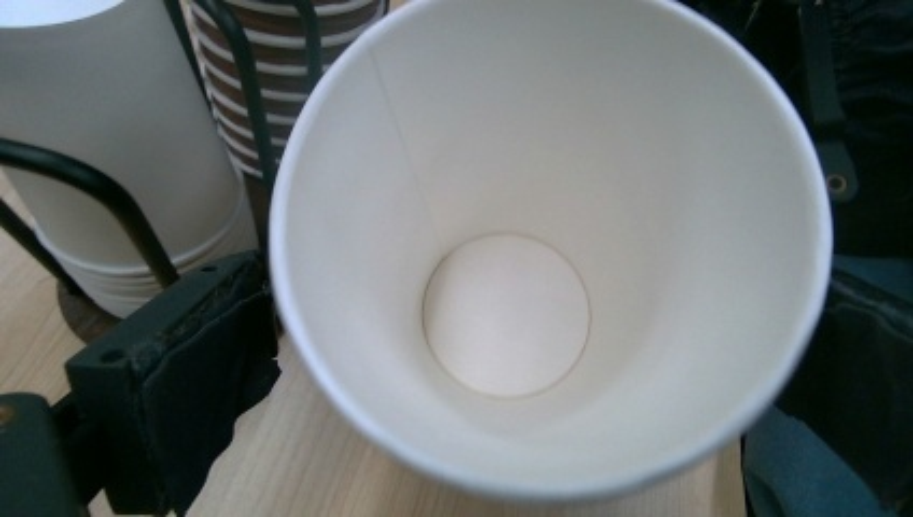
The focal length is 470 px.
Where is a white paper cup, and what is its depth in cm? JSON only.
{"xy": [476, 145], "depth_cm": 12.3}
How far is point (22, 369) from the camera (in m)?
0.196
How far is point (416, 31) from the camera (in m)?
0.090
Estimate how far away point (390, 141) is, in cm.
10.8
